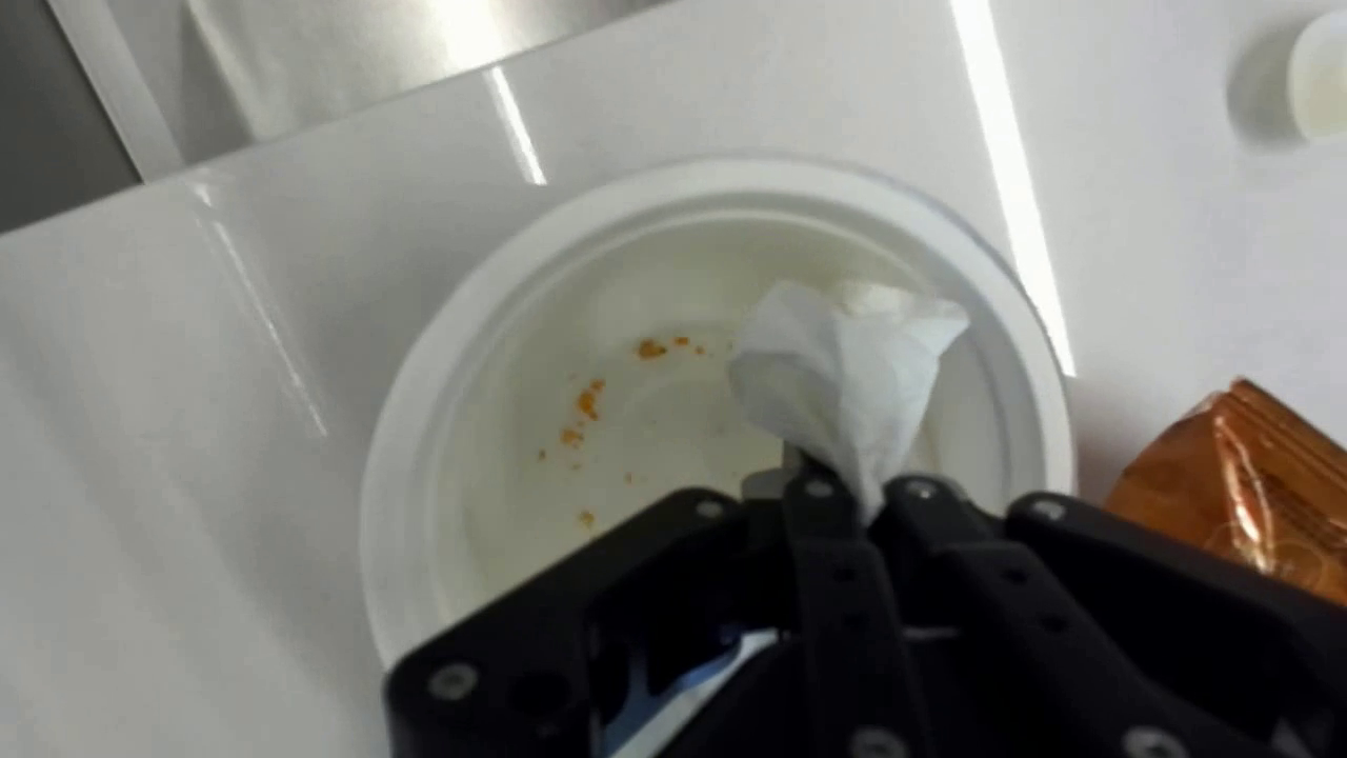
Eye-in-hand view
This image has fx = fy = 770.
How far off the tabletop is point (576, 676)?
12.7 cm
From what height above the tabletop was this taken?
20.6 cm
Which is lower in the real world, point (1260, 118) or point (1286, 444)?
Point (1260, 118)
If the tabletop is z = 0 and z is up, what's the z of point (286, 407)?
0.0 cm
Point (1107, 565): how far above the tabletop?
11.7 cm
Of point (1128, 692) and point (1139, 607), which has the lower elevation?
Point (1139, 607)
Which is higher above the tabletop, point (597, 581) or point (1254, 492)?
Point (597, 581)
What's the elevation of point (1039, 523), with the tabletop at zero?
10.8 cm
